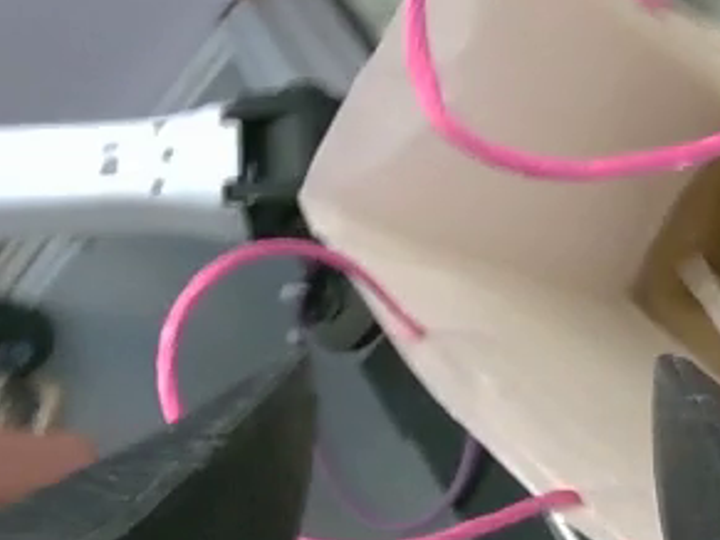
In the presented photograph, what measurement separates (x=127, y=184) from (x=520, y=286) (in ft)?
0.79

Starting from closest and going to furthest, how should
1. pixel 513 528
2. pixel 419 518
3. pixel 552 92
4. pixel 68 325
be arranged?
pixel 552 92
pixel 513 528
pixel 419 518
pixel 68 325

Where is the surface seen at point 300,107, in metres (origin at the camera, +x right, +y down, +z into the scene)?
(-0.031, -0.089, 0.543)

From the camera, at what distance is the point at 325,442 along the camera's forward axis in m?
0.66

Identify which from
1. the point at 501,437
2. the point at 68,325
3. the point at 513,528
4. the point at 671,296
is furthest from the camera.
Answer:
the point at 68,325

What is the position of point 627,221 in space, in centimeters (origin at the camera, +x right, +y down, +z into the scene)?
(12.9, -2.3, 45.7)

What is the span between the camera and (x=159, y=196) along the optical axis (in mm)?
535

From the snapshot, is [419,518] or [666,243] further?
[419,518]

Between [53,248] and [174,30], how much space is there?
0.23 meters

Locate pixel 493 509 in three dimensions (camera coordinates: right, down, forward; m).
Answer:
(0.077, 0.137, 0.556)

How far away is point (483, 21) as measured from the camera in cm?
32.8

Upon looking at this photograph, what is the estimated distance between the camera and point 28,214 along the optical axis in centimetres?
54.5

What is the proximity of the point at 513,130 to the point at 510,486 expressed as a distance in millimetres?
263

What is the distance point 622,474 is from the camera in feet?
0.90

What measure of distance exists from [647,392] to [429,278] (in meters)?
0.10

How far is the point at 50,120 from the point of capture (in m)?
0.85

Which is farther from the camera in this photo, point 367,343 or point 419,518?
point 367,343

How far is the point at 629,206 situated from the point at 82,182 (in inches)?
11.20

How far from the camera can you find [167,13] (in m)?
0.82

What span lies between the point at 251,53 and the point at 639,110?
1.557ft

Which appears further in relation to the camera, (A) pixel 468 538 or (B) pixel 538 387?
(A) pixel 468 538

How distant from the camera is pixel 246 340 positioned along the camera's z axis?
2.401ft

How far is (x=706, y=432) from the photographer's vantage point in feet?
0.34
